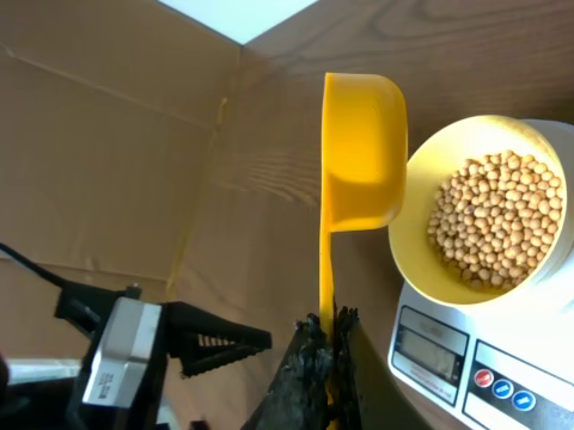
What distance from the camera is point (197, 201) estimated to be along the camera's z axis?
0.94 metres

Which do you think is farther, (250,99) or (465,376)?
(250,99)

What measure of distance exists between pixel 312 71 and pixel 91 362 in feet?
1.75

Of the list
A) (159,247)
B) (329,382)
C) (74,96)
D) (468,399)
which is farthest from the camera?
(159,247)

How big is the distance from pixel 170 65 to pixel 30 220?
43.2cm

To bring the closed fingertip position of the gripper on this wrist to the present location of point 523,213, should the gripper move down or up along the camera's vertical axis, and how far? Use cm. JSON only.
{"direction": "up", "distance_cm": 3.5}

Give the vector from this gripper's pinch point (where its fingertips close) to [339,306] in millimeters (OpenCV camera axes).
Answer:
(51, 67, 334)

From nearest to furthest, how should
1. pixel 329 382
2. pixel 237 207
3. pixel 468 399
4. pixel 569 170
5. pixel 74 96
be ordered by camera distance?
pixel 329 382, pixel 569 170, pixel 468 399, pixel 237 207, pixel 74 96

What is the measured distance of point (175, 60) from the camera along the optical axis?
890 mm

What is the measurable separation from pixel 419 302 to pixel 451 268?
0.06 metres

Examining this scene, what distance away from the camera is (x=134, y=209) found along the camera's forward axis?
0.89 m

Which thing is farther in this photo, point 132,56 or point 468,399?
point 132,56

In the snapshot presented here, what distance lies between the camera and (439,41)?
0.39 m

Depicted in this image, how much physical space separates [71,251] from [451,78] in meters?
0.80

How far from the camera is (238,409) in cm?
55.8

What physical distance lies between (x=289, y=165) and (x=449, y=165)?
35.1 centimetres

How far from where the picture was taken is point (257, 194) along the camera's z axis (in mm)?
677

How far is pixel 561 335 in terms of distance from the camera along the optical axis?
217 mm

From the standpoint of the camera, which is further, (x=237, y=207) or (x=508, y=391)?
(x=237, y=207)

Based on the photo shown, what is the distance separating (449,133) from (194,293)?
670mm

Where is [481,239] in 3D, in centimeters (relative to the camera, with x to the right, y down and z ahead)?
(12.9, 1.6, 24.6)

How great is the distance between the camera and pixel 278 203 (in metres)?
0.60

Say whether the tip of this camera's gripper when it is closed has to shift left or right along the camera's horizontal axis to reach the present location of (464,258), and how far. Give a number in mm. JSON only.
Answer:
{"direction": "right", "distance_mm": 113}

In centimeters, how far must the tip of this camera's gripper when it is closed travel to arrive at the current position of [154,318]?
15.0

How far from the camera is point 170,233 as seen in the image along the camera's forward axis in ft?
3.05

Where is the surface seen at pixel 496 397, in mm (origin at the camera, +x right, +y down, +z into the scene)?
(139, 121, 246)

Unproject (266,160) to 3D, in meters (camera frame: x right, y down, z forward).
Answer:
(-0.035, -0.095, 0.681)
